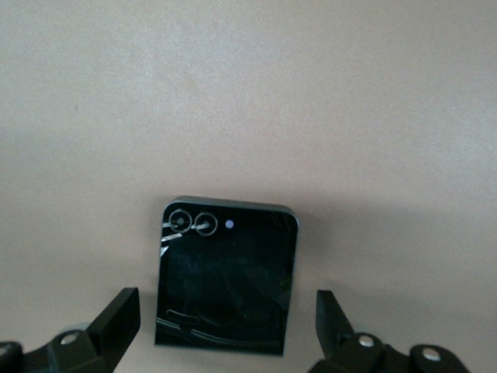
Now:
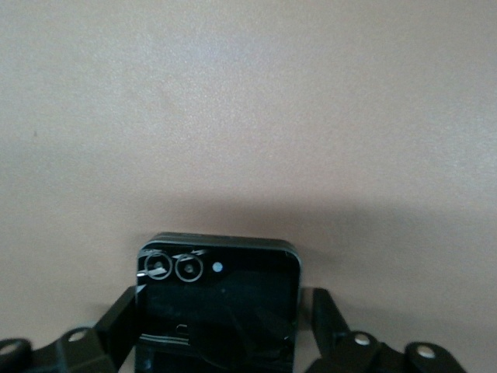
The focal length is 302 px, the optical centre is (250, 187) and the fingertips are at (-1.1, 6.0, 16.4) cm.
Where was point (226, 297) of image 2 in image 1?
[239, 249]
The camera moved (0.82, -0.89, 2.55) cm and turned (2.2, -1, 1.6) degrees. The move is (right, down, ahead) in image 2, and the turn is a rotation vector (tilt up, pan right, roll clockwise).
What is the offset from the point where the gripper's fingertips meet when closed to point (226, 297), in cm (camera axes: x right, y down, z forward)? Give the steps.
In image 1: (239, 249)
Lens distortion: small
Without the rotation = (239, 249) rotated by (-2.2, 1, -1.6) degrees = (246, 261)
Disparity in y = 261 - 297 = -36 px
Pixels from centre = 261 - 187 = 74 px
Depth = (focal length · move down - pixels from centre · move ahead) / disparity = (302 · (-0.89) - 74 · 2.55) / (-36) = (-268.78 - 188.7) / (-36) = -457.48 / (-36) = 12.7 cm
Right of the camera = (x - centre x) · depth / focal length = (226 - 250) · 12.7 / 302 = -1.0 cm
Down from the camera = (y - centre y) · depth / focal length = (297 - 187) · 12.7 / 302 = 4.6 cm
Offset = (right, down, depth) - fingertips = (-1.0, 4.6, 12.7) - (-1.1, 6.0, 16.4) = (0.1, -1.4, -3.7) cm
Between the fingers? maybe
